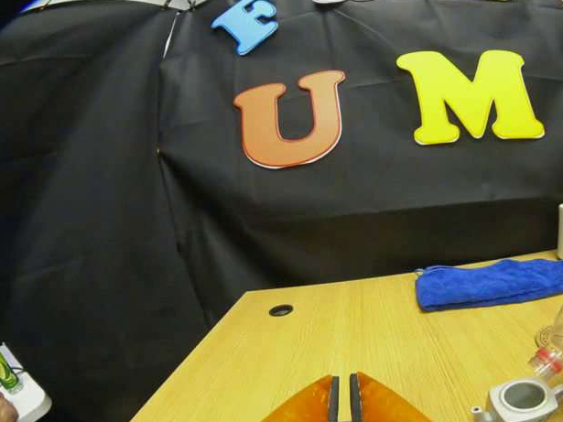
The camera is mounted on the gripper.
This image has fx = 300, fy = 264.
Of the two, the spot at pixel [422, 332] and the spot at pixel [319, 129], which one is farther back?
=> The spot at pixel [319, 129]
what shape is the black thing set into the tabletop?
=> It's a small oval, likely a round piece seen at an angle.
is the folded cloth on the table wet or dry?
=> Can't tell from the photo.
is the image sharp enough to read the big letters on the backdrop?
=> Yes, they're clear and readable.
Let me know whether the blue towel near [494, 283] is farther from the camera than 17 cm. Yes or no?
=> Yes
